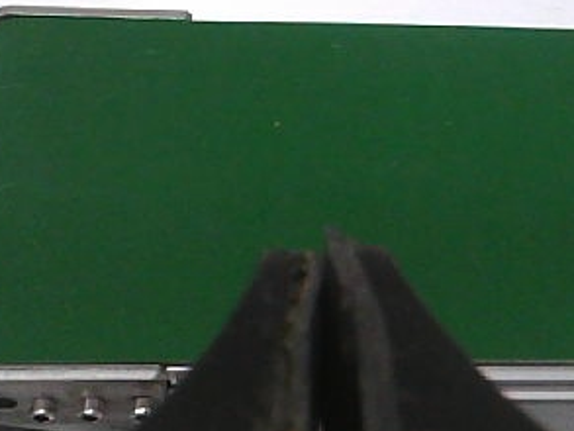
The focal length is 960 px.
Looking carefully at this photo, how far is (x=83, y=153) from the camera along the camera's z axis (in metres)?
0.333

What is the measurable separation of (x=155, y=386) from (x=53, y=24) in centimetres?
15.7

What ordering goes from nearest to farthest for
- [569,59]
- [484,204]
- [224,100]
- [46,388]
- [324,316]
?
[324,316], [46,388], [484,204], [224,100], [569,59]

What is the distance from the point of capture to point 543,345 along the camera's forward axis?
0.975ft

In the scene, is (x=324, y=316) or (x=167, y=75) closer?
(x=324, y=316)

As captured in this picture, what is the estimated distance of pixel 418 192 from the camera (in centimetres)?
33.0

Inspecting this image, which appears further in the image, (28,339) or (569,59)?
(569,59)

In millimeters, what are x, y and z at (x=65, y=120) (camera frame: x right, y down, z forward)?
(-78, -34, 341)

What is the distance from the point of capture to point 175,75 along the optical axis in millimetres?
357

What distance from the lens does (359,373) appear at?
91 millimetres

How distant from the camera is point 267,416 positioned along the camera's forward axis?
0.255ft

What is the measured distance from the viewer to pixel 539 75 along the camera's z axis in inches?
14.45

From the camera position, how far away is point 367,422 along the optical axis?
0.083m

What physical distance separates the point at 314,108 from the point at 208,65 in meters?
0.045

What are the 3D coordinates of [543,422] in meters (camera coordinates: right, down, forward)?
(0.097, 0.077, 0.373)

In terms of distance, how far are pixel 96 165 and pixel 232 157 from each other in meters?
0.046

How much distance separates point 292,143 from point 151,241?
0.063m

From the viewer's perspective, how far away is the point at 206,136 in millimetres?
340

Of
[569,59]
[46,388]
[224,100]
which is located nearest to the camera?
[46,388]

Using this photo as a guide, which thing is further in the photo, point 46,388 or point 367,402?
point 46,388

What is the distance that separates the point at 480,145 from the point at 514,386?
0.088m

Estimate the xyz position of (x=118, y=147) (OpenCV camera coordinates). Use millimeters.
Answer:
(-58, -23, 335)
